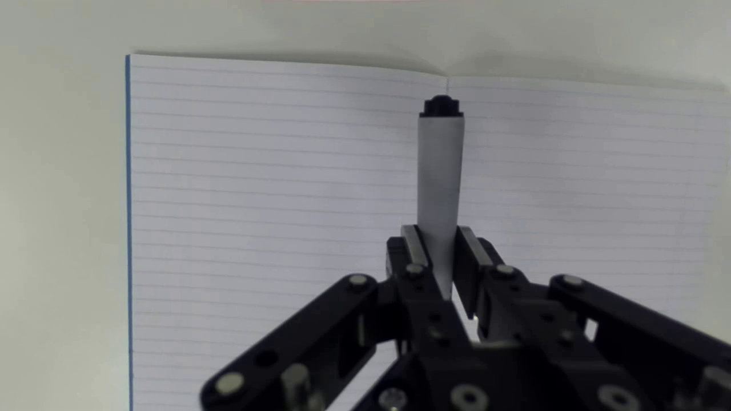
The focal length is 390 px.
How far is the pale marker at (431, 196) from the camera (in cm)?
14.9
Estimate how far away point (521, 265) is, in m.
0.235
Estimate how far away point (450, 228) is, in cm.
15.7
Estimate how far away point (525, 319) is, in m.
0.097
